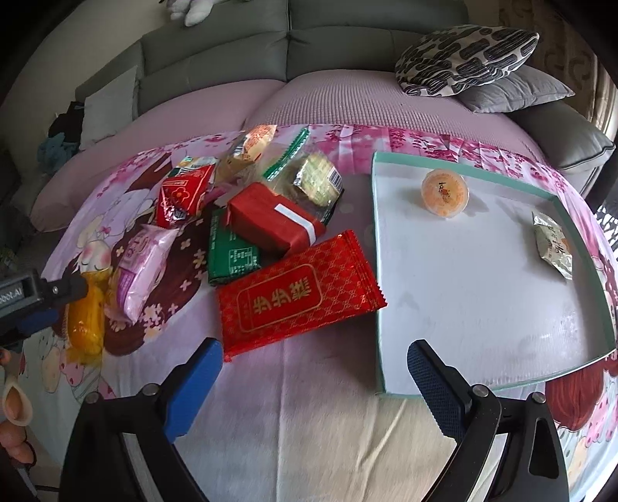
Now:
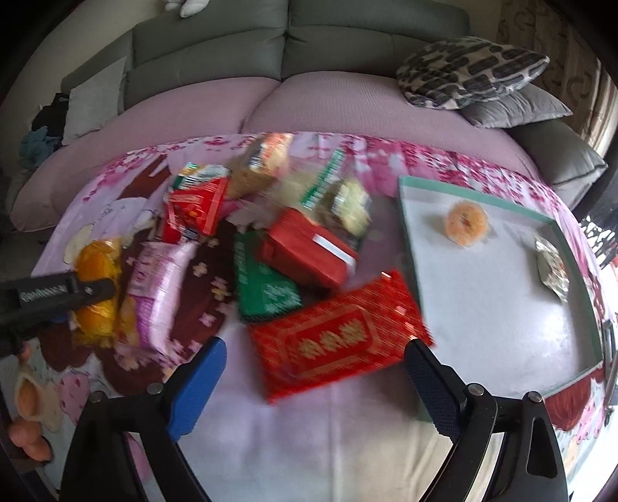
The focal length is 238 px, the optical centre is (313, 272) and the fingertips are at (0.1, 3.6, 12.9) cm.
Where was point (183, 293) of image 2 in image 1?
[168, 265]
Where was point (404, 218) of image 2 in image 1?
[371, 188]
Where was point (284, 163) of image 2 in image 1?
[266, 150]
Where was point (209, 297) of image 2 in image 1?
[190, 266]
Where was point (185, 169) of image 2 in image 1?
[182, 162]
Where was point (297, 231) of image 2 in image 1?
[257, 200]
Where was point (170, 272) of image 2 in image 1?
[152, 249]
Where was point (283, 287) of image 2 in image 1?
[247, 251]
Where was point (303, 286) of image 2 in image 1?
[266, 251]
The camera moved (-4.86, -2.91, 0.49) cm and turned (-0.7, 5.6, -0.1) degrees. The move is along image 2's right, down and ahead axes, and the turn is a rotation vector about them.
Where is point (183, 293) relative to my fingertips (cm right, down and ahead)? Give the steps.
Same point in image 1: (168, 265)
Lens distortion: too large to triangulate
Depth by eye ≈ 18.7 cm
Right of the camera ≈ -11.4 cm
Down from the camera ≈ 1.9 cm
Offset = (right, down, depth) - fingertips = (-11.4, 1.9, 18.7) - (0.1, 3.6, 12.9) = (-11.5, -1.7, 5.8) cm
Would closing now pinch that exact spot? no
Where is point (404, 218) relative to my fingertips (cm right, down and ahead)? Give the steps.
Same point in image 1: (371, 188)
Lens distortion: small
Corrected for the turn = (371, 188) rotated by (0.7, -5.6, 0.1) degrees = (347, 186)
Parallax in x = 347 - 404 = -57 px
Pixels from centre = 347 - 313 = 34 px
Depth = (focal length · move right - pixels from centre · move ahead) / parallax = (238 · (-4.86) - 34 · 0.49) / (-57) = (-1156.68 - 16.66) / (-57) = -1173.34 / (-57) = 20.6 cm
Right of the camera ≈ 8.6 cm
Down from the camera ≈ -5.0 cm
Offset = (right, down, depth) - fingertips = (8.6, -5.0, 20.6) - (0.1, 3.6, 12.9) = (8.5, -8.6, 7.7) cm
Would closing now pinch that exact spot? no
